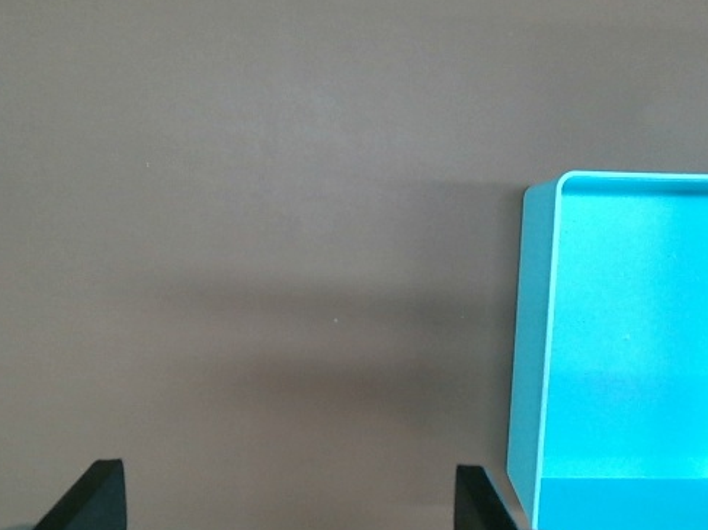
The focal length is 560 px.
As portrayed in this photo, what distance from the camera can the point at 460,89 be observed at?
53.9 cm

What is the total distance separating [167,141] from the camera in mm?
530

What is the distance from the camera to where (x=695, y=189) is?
0.541m

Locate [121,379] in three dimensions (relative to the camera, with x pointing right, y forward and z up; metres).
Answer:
(-0.234, 0.553, -0.115)

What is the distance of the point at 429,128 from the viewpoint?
0.541 metres

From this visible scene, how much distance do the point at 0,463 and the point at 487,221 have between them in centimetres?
55.1

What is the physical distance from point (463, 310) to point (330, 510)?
0.818 feet

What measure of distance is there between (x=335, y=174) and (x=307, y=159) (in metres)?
0.030

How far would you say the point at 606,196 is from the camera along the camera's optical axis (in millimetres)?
553

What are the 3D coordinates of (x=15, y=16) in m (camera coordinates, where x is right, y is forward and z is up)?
(-0.315, 0.510, 0.232)

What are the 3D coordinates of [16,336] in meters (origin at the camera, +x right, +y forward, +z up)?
(-0.336, 0.543, -0.071)

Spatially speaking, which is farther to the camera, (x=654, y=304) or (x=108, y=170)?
(x=654, y=304)

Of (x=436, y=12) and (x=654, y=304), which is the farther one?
(x=654, y=304)

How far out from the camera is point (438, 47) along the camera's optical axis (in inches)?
21.00

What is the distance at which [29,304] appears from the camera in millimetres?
540

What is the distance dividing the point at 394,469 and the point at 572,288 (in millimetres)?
256

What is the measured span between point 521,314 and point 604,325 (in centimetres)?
9.2

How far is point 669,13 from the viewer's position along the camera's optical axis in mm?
540

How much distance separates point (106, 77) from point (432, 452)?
1.599ft

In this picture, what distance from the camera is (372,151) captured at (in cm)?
54.1
